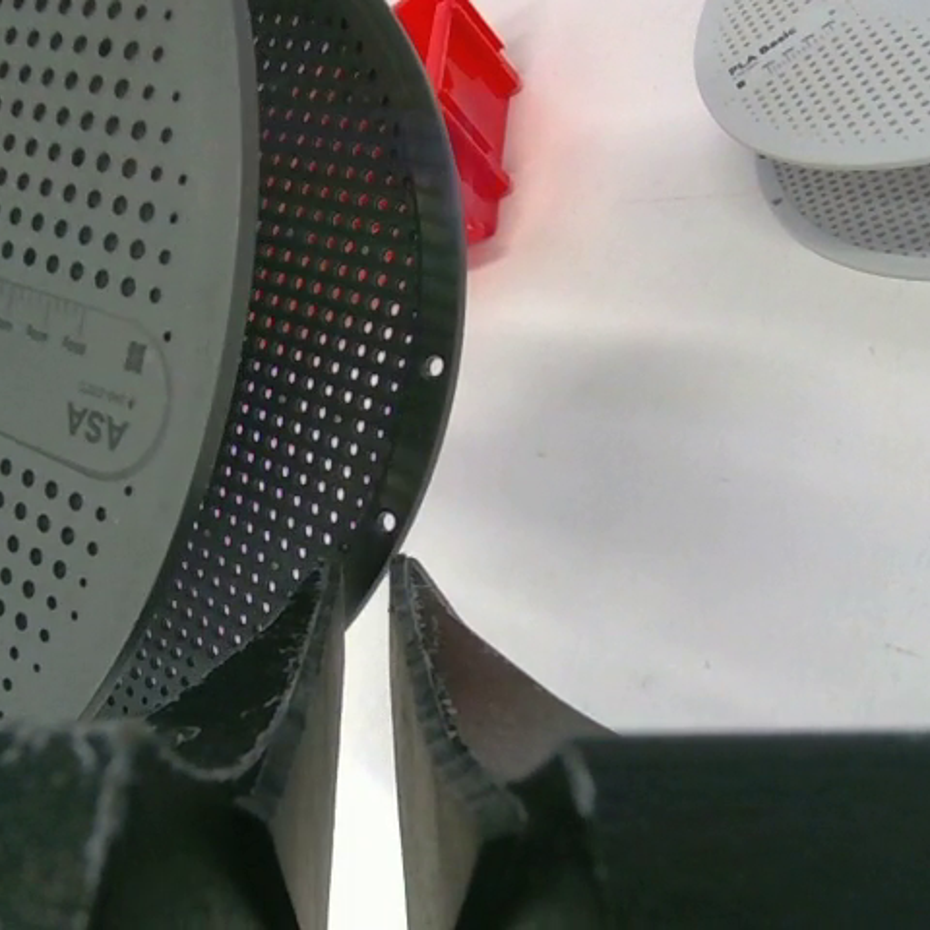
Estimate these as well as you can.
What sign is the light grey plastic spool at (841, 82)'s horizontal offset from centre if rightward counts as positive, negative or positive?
positive
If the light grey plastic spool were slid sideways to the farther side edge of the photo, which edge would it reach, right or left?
left
